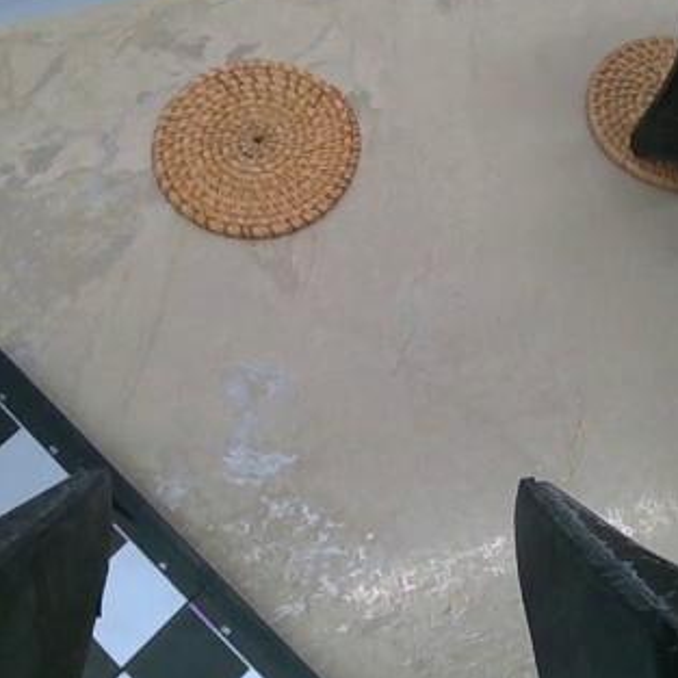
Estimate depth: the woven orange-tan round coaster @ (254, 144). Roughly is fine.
17 inches
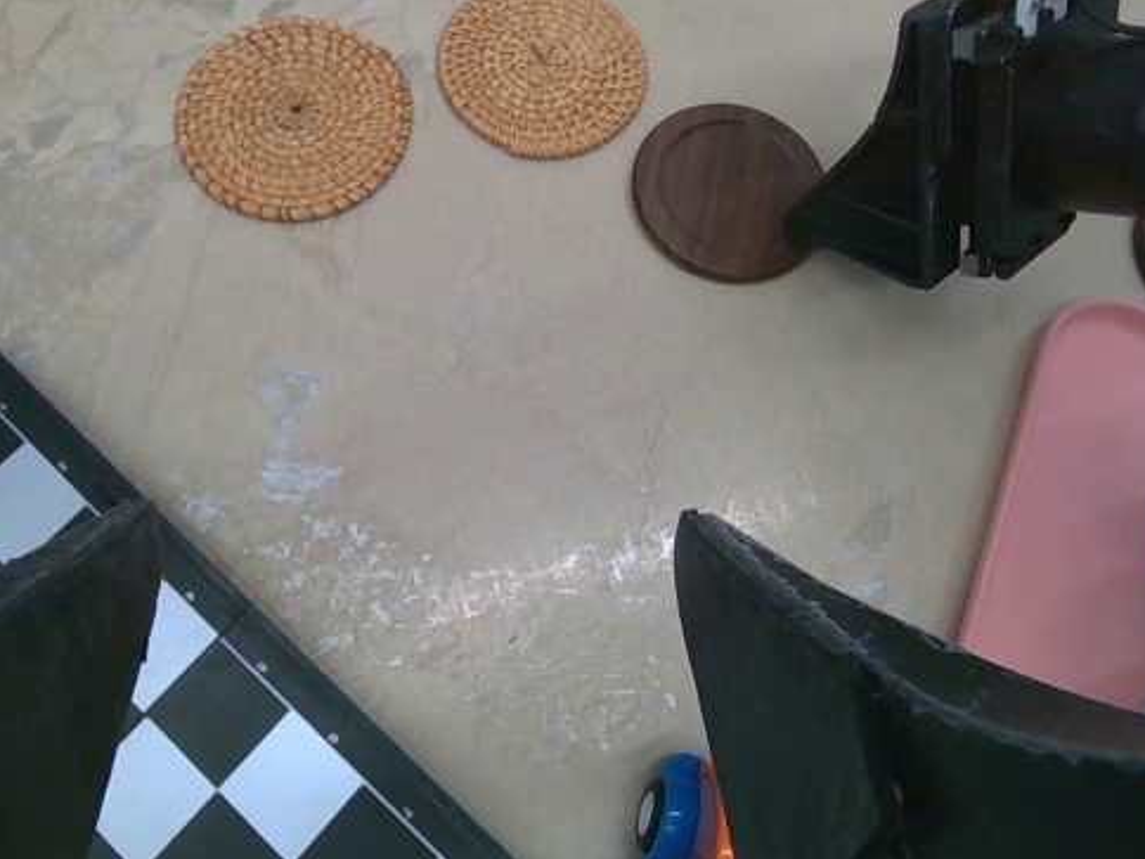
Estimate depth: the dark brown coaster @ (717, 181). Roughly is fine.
16 inches
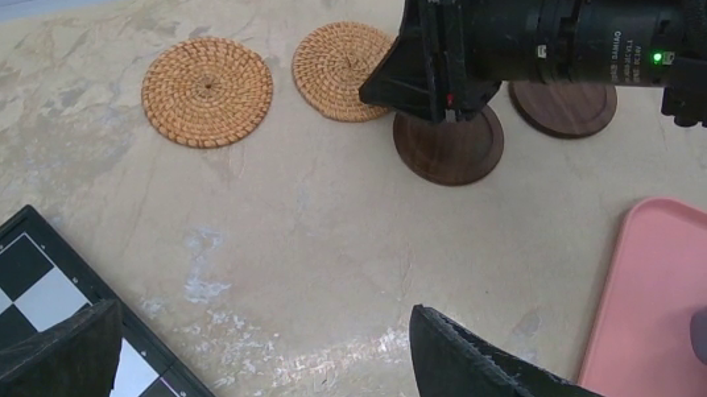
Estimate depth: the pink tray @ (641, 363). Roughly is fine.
14 inches
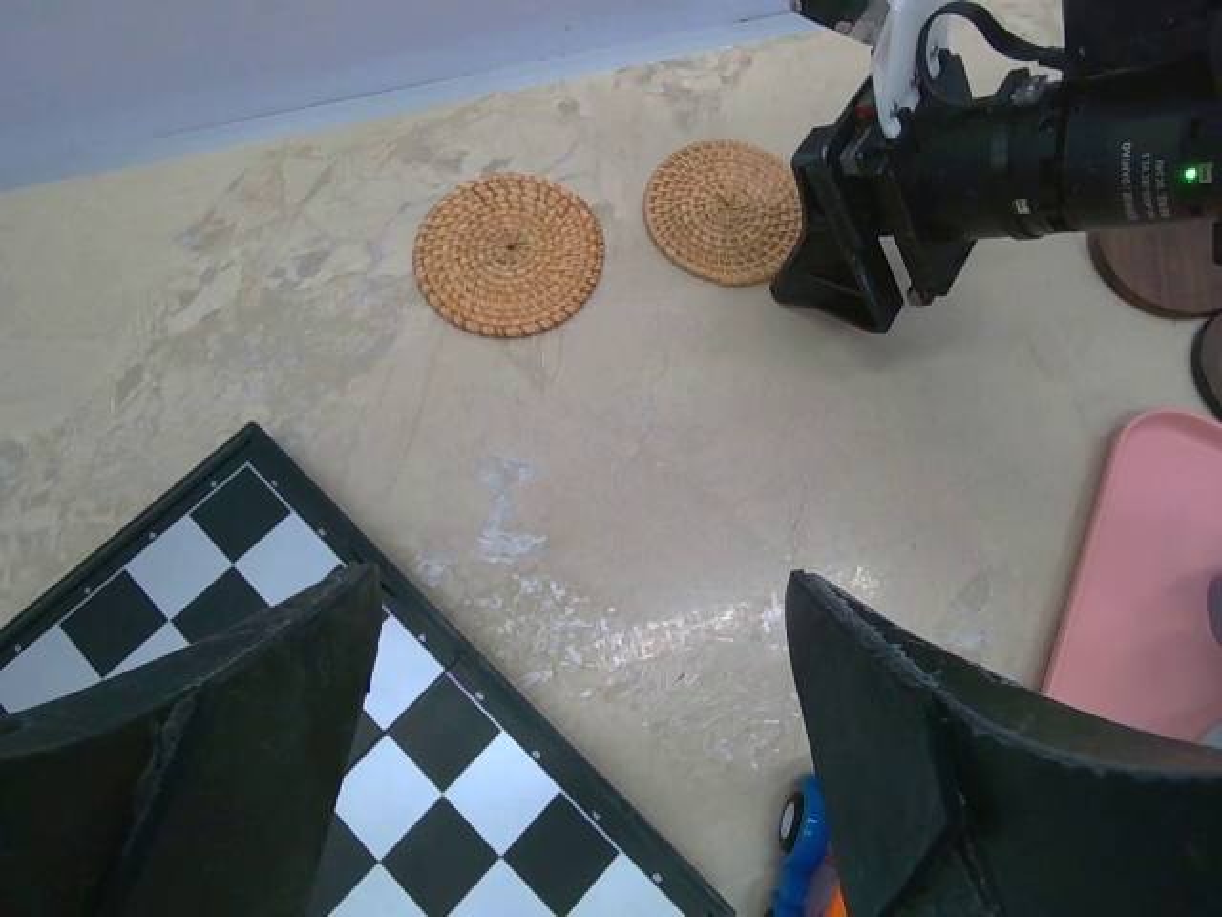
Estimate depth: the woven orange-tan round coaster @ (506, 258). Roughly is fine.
16 inches
